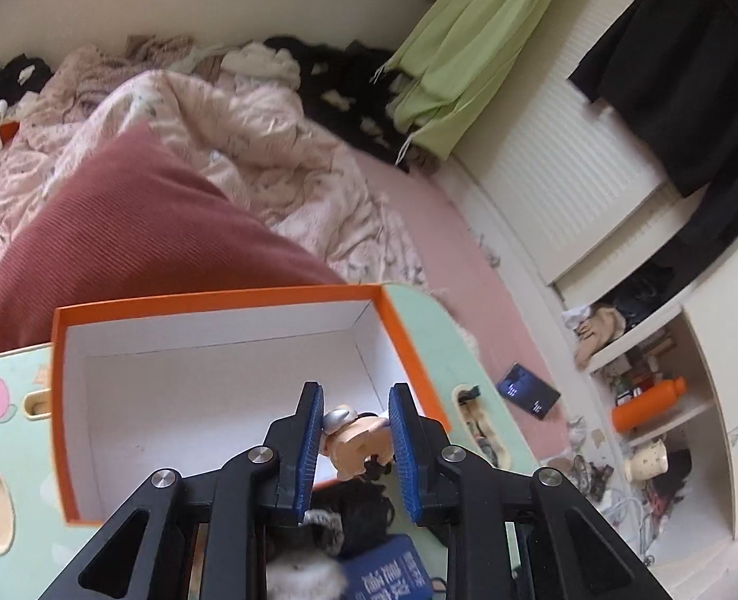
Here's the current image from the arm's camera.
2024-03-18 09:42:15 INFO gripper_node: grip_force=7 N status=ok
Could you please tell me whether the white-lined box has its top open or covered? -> Open
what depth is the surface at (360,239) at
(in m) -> 0.630 m.
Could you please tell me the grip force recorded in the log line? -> 7 N
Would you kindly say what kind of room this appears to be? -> A cluttered bedroom
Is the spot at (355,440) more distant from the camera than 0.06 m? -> Yep.
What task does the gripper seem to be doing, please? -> Picking up a small item, perhaps to box it
